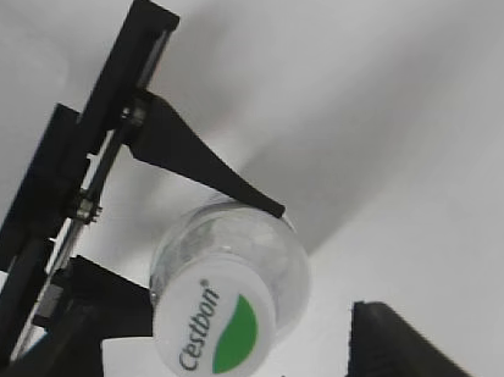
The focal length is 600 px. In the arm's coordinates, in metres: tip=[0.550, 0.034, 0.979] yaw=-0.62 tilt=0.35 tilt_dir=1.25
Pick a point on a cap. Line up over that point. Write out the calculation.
Cap: pixel (214, 326)
Where the gripper would land: (236, 315)
Gap right in the image ≈ -0.006 m
Gap up in the image ≈ -0.003 m
Image right, in the arm's axes = (cos(yaw), sin(yaw)) = (cos(-0.62), sin(-0.62)) = (0.814, -0.581)
Image up, in the arm's axes = (-sin(yaw), cos(yaw)) = (0.581, 0.814)
Move = gap right × image right + gap up × image up = -0.006 × (0.814, -0.581) + (-0.003) × (0.581, 0.814) = (-0.007, 0.001) m
Goal = tip + move = (0.550, 0.034) + (-0.007, 0.001) = (0.543, 0.035) m
Length of the move = √((-0.007)² + 0.001²) = 0.007 m
Lined up to begin with (within 0.02 m)? 0.007 < 0.02, so yes
